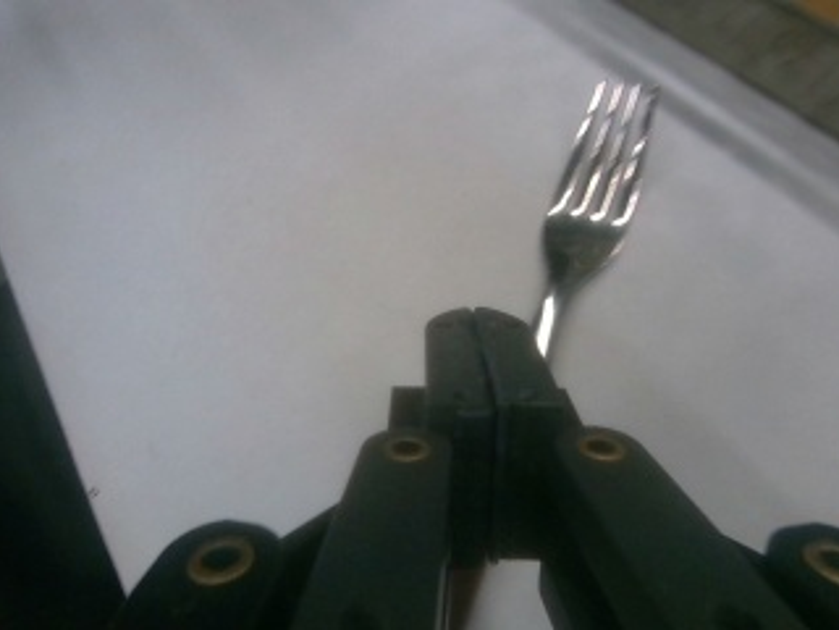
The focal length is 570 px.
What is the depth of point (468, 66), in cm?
21.6
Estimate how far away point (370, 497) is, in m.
0.062
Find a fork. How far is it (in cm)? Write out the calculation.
Position in the image: (591, 216)
Edges: (550, 203), (624, 231)
Span in pixels = √((624 - 550)² + (231 - 203)²) = 79 px
Real span ≈ 2.4 cm
Depth = focal length · real span / span in pixels = 570 · 2.4 / 79 = 17.3 cm
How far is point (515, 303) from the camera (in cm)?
17.1
